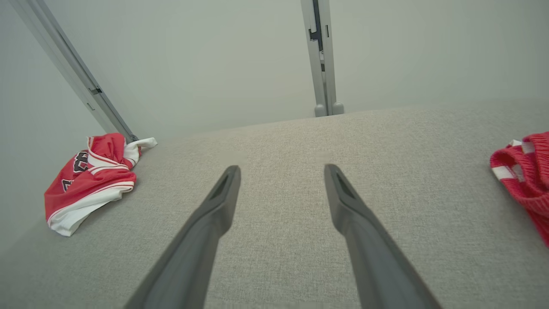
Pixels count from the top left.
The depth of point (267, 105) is 87.7 cm.
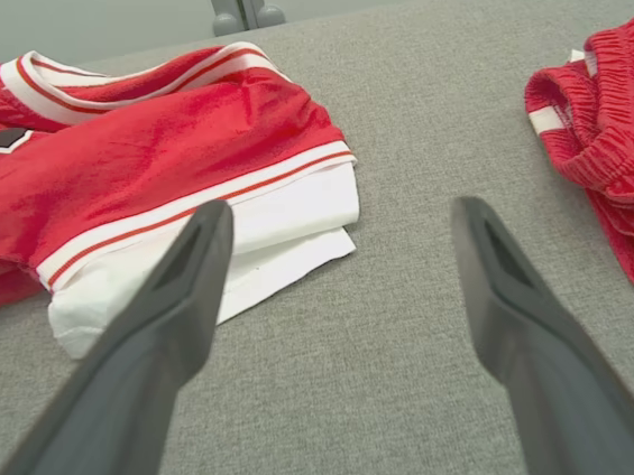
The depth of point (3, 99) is 29.1 cm.
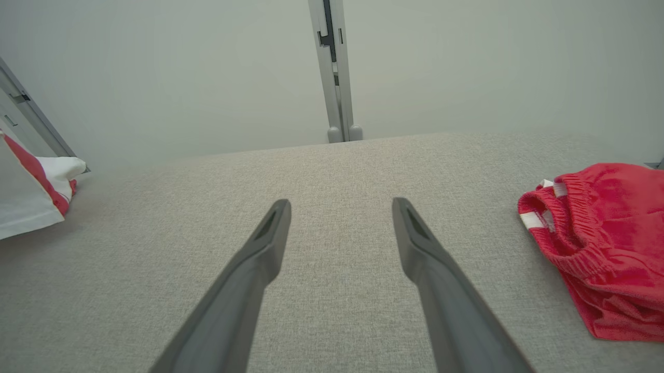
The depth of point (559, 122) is 71.9 cm.
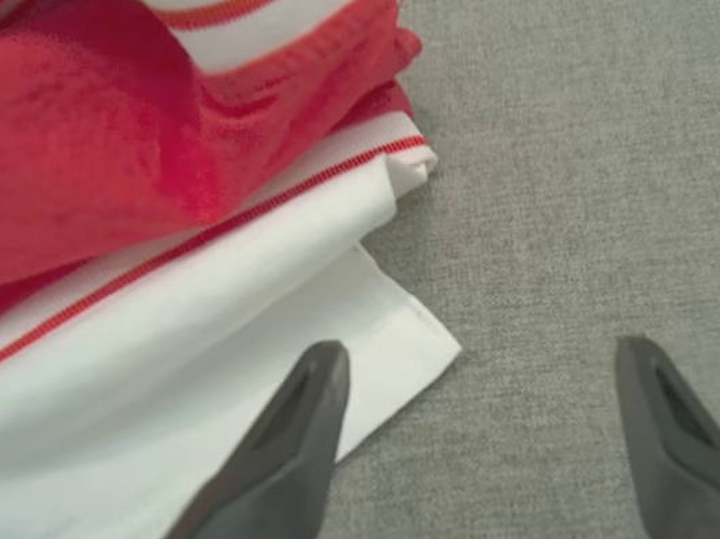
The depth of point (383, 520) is 12.7 cm.
